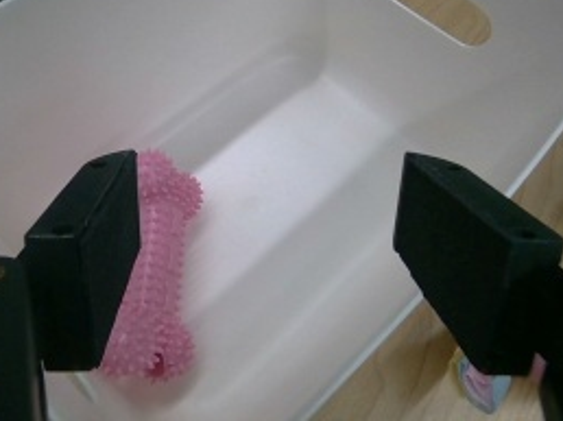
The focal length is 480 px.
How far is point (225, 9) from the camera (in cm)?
28.9
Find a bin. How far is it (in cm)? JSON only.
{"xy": [31, 62], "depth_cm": 21.2}
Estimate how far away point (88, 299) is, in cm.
7.2
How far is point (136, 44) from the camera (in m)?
0.26
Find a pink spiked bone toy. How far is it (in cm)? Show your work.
Location: (156, 267)
Endpoints: (144, 378), (179, 170)
Span in the image = √((179 - 144)² + (378 - 170)²) = 211 px
Physical span ≈ 10.8 cm
Distance = focal length · physical span / span in the image = 480 · 10.8 / 211 = 24.6 cm
